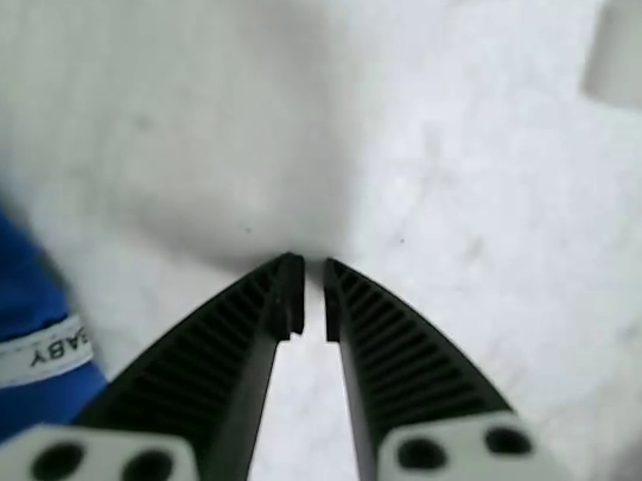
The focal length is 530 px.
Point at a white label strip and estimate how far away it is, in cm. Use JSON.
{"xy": [58, 349], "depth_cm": 14.8}
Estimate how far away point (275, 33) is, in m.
0.130
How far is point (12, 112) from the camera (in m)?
0.139
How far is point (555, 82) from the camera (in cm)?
13.7
